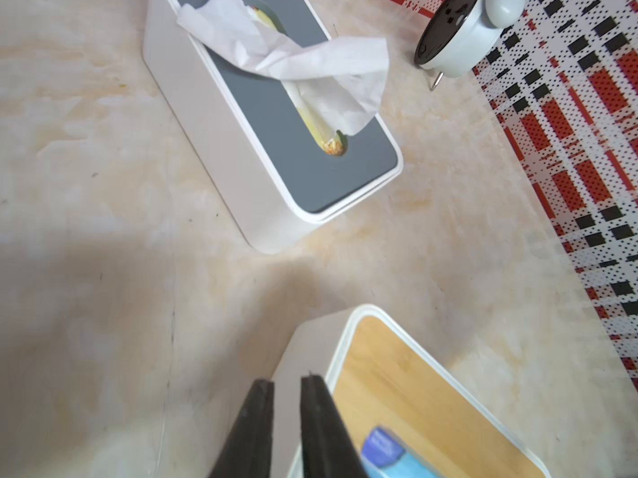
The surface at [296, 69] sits 15.0 centimetres from the camera.
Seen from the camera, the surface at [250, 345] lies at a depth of 18.5 centimetres.
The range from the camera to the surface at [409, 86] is 42.5 centimetres.
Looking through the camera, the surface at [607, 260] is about 56.1 centimetres away.
